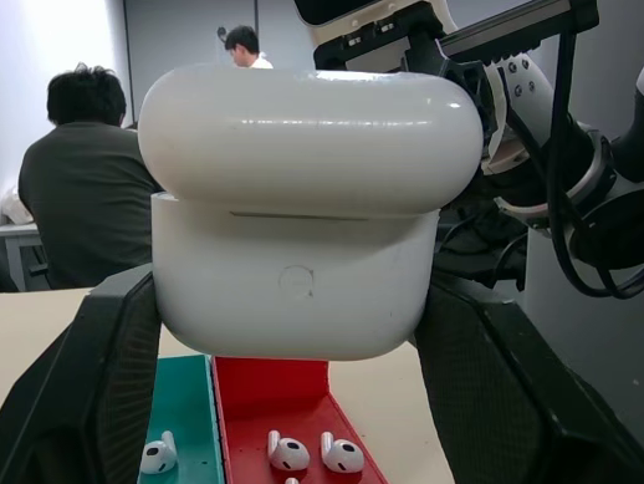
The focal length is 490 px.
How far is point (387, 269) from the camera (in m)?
0.084
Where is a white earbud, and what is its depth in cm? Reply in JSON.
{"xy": [287, 454], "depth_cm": 27.0}
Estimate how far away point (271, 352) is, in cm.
9.1
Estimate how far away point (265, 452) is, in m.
0.288
